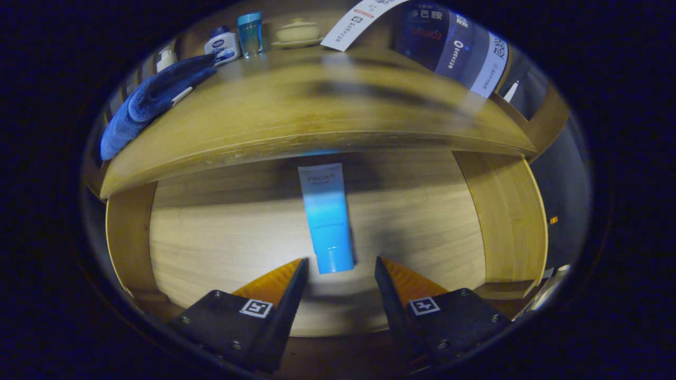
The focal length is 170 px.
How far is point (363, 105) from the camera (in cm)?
7.6
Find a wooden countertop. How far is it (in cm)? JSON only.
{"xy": [317, 105], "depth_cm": 7.4}
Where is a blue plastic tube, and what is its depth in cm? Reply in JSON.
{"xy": [326, 216], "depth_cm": 15.5}
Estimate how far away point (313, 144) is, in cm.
6.8
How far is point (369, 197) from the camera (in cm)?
18.5
